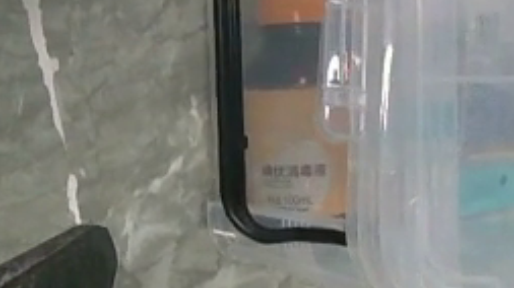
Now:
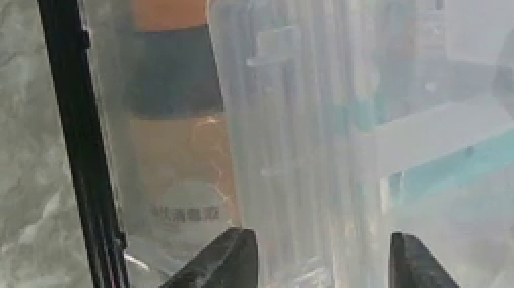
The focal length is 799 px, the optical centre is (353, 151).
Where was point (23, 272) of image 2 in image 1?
[146, 216]
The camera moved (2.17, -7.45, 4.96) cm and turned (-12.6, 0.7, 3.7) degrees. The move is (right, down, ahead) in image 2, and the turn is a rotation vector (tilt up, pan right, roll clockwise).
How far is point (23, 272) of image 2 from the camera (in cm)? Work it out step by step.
Same point in image 1: (146, 216)
Lens distortion: small
Corrected for the turn = (146, 216) rotated by (12.6, -0.7, -3.7) degrees = (134, 53)
Parallax in y = 53 - 272 = -219 px
Pixels from centre = 53 - 151 = -98 px
Depth = (focal length * move down - pixels from centre * move ahead) / parallax = (799 * (-7.45) - (-98) * 4.96) / (-219) = (-5952.55 - (-486.08)) / (-219) = -5466.47 / (-219) = 25.0 cm
